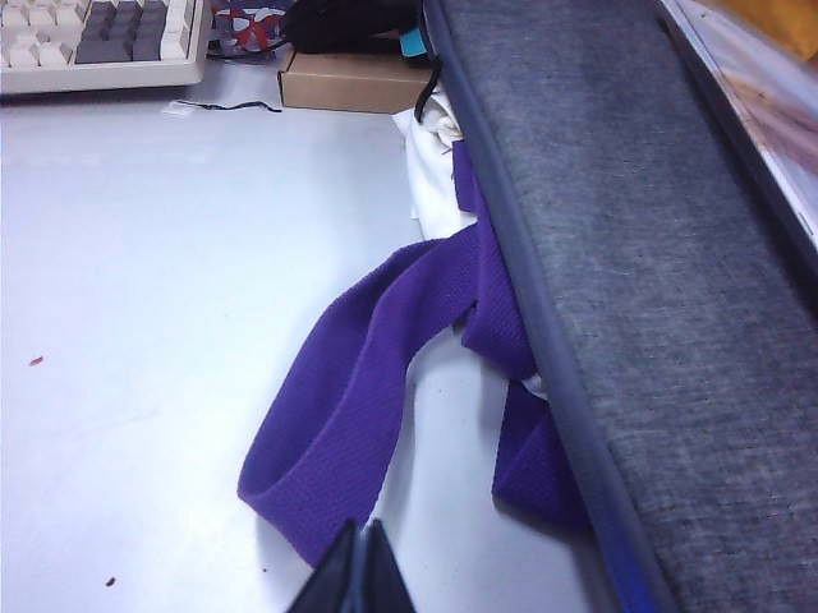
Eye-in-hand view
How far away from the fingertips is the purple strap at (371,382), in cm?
12.4
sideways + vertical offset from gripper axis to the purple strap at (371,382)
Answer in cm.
1.0 left, then 5.8 down
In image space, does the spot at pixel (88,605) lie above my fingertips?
no
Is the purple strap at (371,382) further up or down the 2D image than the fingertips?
up
